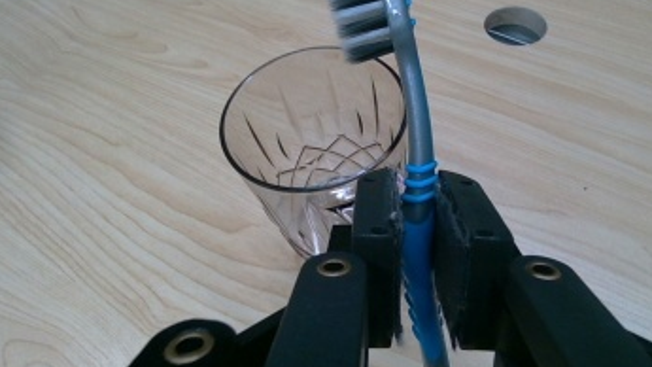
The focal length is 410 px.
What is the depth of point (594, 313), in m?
0.062
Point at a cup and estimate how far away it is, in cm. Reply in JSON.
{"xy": [312, 120], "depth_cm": 22.0}
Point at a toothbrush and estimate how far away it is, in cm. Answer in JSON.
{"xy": [369, 0], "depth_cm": 9.1}
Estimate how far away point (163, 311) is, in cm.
23.2
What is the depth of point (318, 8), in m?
0.367
